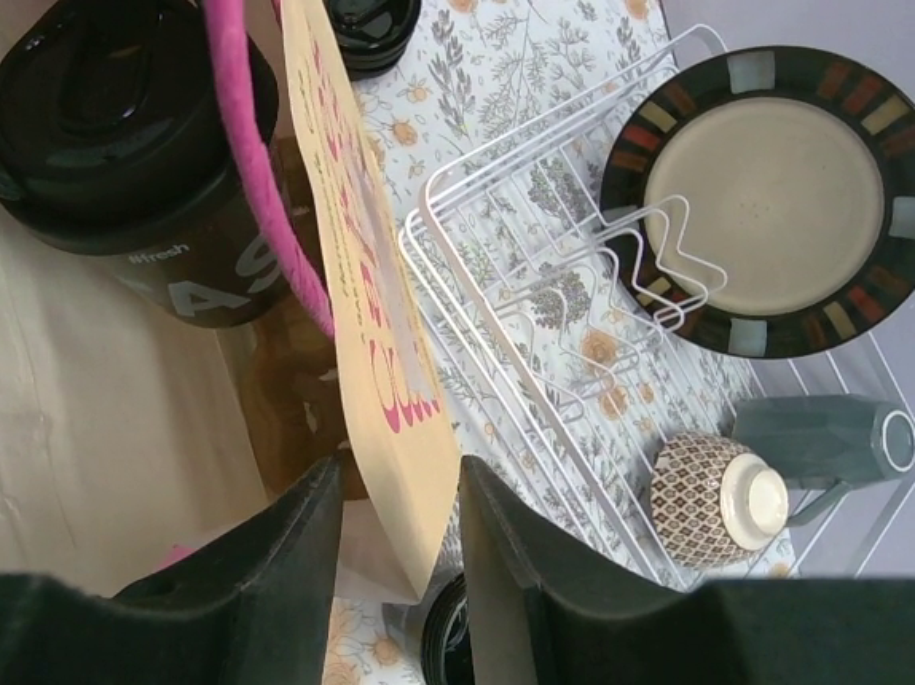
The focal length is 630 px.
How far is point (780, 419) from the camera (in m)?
0.53
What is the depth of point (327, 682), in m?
0.40
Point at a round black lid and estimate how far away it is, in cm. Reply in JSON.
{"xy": [102, 115], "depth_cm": 17.1}
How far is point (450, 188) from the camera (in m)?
0.48
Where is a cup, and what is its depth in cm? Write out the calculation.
Location: (718, 501)
Edge pixels: (651, 501), (788, 501)
Apparent size = 788 − 651 = 137 px
Physical size ≈ 10.1 cm
Distance from the camera = focal length × physical size / apparent size = 630 × 10.1 / 137 = 46.4 cm
